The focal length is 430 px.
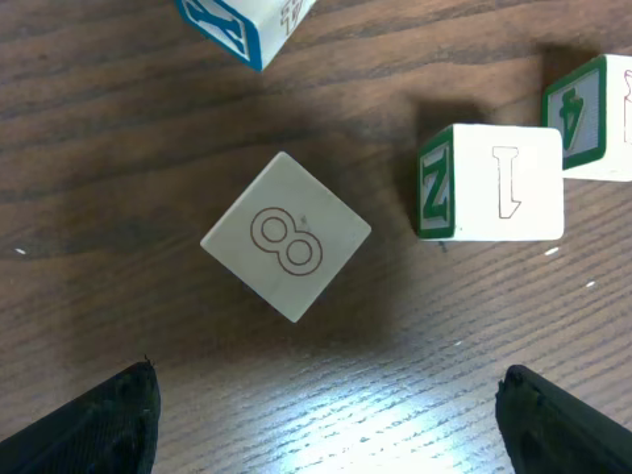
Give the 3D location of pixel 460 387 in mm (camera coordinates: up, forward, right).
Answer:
(-49, 137, 47)

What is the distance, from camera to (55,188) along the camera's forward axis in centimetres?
12.8

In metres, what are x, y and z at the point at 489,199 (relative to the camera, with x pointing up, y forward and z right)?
(0.010, 0.109, 0.045)

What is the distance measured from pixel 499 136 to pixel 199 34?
0.311ft

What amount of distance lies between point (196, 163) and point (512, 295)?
0.363ft

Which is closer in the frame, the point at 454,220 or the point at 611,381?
the point at 454,220

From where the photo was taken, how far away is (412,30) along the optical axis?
141 mm

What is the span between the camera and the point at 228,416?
13.0 cm

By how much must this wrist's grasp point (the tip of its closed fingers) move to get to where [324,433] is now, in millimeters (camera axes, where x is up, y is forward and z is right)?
(-27, 37, 1)

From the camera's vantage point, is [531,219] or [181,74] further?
[181,74]

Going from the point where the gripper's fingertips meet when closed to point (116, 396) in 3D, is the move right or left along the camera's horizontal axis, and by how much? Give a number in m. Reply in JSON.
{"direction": "left", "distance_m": 0.039}

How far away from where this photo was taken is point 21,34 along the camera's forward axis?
12.9 cm

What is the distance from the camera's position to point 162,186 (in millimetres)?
131

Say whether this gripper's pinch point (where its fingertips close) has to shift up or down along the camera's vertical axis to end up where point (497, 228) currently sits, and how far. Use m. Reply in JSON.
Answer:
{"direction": "up", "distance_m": 0.036}

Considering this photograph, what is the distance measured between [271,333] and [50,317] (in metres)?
0.065

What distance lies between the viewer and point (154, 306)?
12.9 cm

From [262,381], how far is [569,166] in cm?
11.5

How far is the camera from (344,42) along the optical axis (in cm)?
13.8

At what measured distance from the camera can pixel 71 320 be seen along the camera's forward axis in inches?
5.00

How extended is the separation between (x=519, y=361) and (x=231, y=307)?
9.6 cm

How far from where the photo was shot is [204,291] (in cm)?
13.1

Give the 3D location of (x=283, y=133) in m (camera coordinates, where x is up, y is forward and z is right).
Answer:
(0.032, 0.135, -0.010)

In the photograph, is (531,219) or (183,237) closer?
(531,219)

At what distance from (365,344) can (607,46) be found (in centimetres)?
13.5

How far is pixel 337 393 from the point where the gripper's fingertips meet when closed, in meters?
0.041
